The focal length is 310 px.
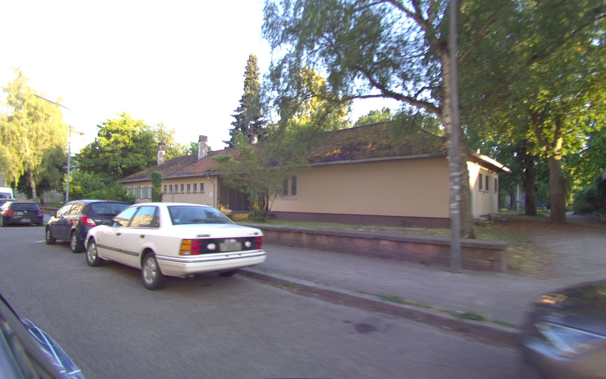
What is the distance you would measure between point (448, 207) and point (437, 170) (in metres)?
1.67

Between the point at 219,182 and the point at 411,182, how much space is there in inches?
612

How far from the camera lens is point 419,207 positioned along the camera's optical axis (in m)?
14.4

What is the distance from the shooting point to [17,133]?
113 ft

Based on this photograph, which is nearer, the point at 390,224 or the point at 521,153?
the point at 390,224

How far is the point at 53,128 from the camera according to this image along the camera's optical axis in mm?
38993

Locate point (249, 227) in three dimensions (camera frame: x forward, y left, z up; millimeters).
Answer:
(5530, 862, -673)

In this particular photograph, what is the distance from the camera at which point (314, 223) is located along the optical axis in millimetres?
15983

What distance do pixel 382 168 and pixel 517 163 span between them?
1304 centimetres

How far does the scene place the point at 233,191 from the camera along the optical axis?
26.1 metres

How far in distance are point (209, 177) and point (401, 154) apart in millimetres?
16094

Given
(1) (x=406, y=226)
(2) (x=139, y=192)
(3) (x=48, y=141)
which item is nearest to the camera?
(1) (x=406, y=226)

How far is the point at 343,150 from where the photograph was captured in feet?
59.8

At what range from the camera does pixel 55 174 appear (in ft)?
127

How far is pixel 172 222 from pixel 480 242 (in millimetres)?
5685

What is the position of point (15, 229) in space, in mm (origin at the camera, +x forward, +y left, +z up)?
(16140, 14470, -2032)

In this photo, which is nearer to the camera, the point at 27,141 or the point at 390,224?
the point at 390,224

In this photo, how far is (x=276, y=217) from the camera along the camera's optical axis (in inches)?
804

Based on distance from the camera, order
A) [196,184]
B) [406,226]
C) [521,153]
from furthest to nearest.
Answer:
1. [196,184]
2. [521,153]
3. [406,226]

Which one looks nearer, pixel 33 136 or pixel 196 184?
pixel 196 184

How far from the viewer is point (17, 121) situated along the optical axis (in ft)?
117

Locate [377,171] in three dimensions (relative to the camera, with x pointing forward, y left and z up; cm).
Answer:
(1584, -395, 80)

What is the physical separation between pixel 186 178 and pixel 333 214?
52.8 feet
